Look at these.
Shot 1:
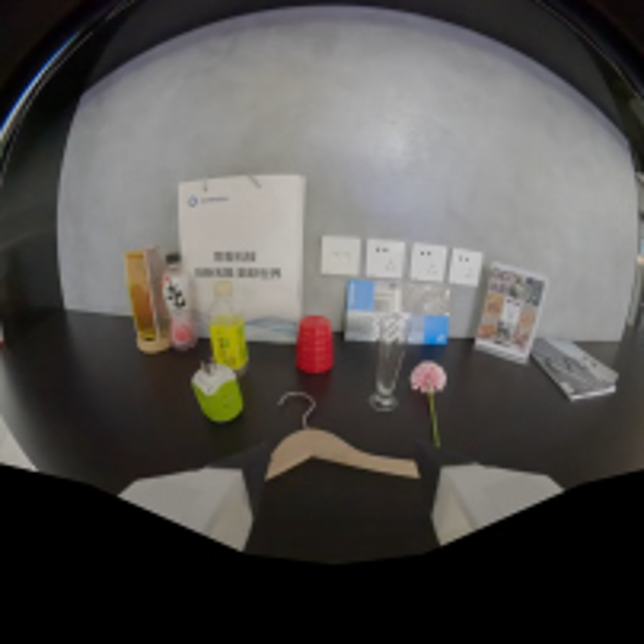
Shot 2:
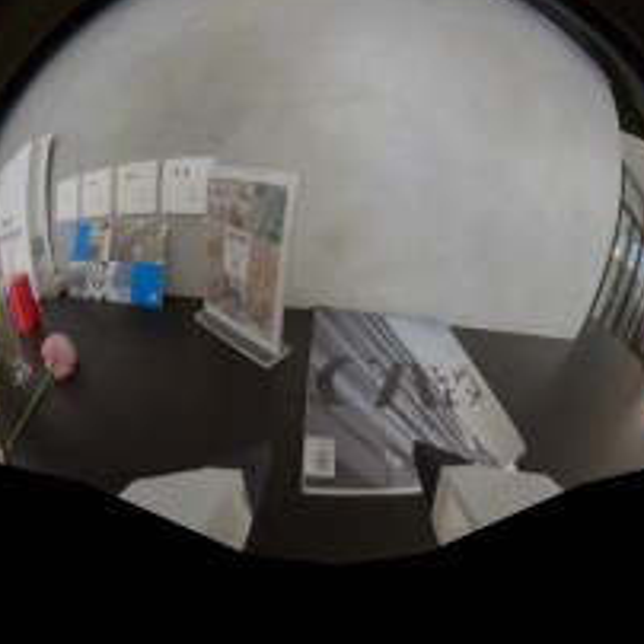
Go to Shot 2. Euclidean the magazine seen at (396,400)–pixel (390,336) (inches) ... 5.2
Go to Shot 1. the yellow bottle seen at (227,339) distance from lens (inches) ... 17.5
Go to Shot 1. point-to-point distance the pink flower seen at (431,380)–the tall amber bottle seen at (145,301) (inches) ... 23.2
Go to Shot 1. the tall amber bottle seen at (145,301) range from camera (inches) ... 19.9
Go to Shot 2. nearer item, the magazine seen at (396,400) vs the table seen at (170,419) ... table
